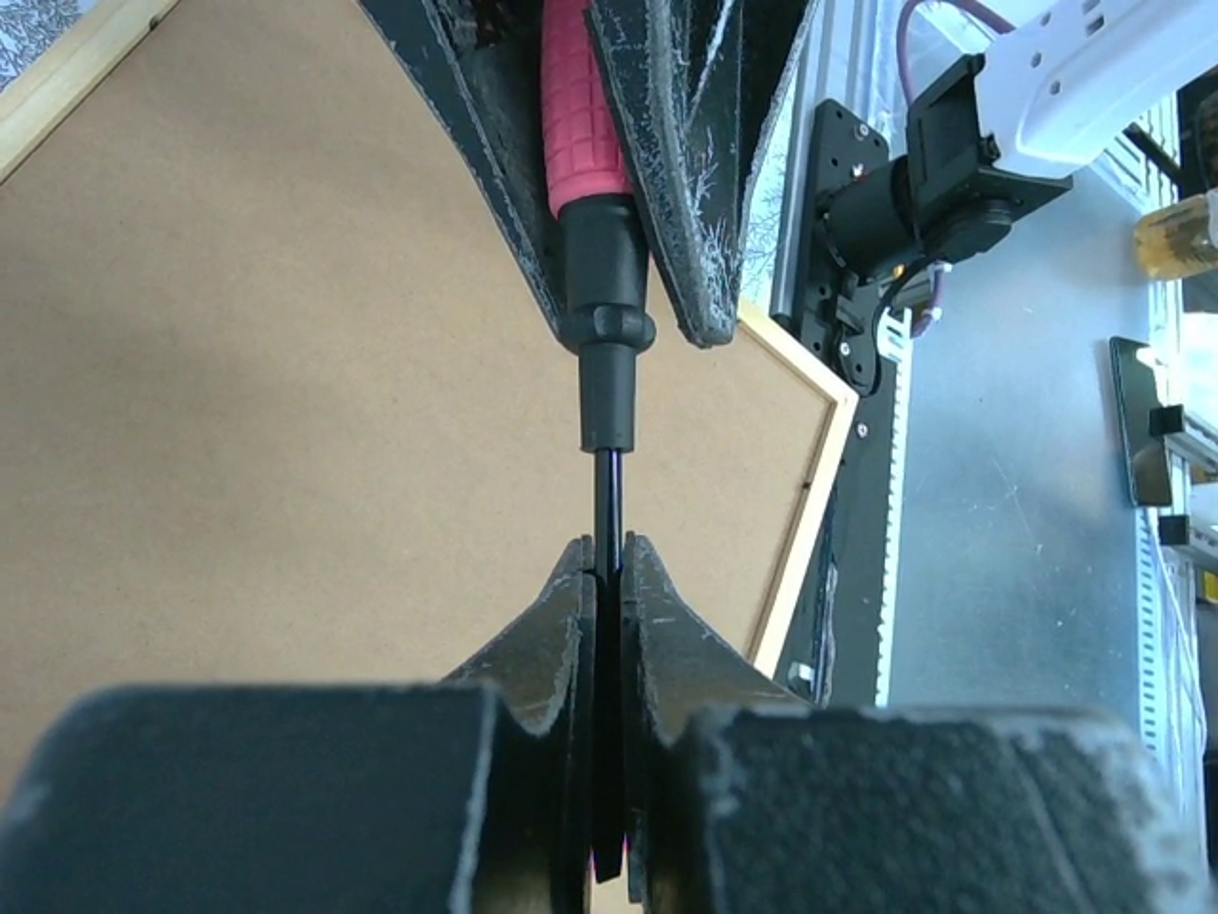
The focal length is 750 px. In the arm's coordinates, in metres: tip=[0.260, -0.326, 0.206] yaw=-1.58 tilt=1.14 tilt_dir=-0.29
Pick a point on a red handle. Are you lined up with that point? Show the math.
Red handle: pixel (585, 166)
Going straight down, the gripper lands at: (382, 583)
Gap right in the picture ≈ -0.023 m (as if seen from straight overhead; perspective puts the point's pixel right of the landing spot)
Gap up in the picture ≈ 0.061 m
Picture right, in the arm's axes = (cos(yaw), sin(yaw)) = (cos(-1.58), sin(-1.58)) = (-0.009, -1.000)
Picture up, in the arm's axes = (-sin(yaw), cos(yaw)) = (1.000, -0.009)
Move = gap right × picture right + gap up × picture up = -0.023 × (-0.009, -1.000) + 0.061 × (1.000, -0.009) = (0.061, 0.022) m
Goal = tip + move = (0.260, -0.326) + (0.061, 0.022) = (0.321, -0.304) m
Length of the move = √(0.061² + 0.022²) = 0.065 m
Lined up (within 0.02 m)? 0.065 ≥ 0.02, so no
